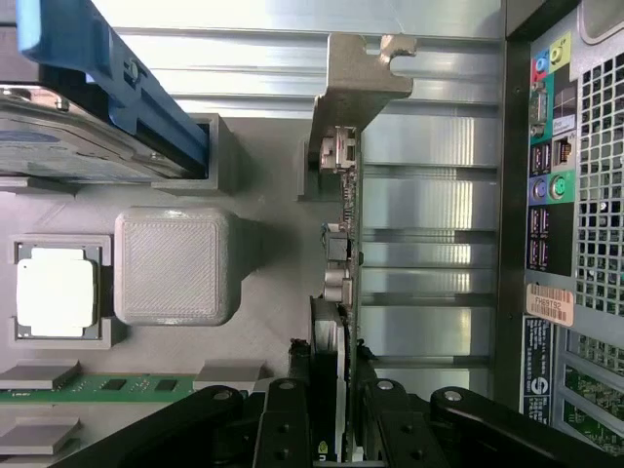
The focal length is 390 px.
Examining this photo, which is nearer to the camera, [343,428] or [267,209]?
[343,428]

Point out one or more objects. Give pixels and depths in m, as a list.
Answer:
- gpu (349, 244): 0.138 m

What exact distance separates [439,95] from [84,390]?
0.27 metres

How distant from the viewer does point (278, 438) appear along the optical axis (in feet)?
0.26

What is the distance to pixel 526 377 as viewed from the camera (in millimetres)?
226

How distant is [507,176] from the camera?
0.22m

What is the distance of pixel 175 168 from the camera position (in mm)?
168

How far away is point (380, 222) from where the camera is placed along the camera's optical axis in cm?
24.0

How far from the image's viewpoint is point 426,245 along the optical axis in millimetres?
241

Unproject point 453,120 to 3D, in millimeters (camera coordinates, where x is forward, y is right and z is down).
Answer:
(239, 89, -74)

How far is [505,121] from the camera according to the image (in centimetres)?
22.2

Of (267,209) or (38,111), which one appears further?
(267,209)

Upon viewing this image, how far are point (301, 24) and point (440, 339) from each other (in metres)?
0.21

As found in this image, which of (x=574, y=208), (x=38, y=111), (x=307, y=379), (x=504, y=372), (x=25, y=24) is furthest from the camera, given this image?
(x=504, y=372)

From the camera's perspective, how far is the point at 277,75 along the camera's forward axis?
0.773ft

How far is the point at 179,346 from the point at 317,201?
121 mm

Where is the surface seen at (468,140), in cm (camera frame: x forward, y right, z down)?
(24.0, 9.9, -6.1)

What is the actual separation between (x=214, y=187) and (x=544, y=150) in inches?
7.01
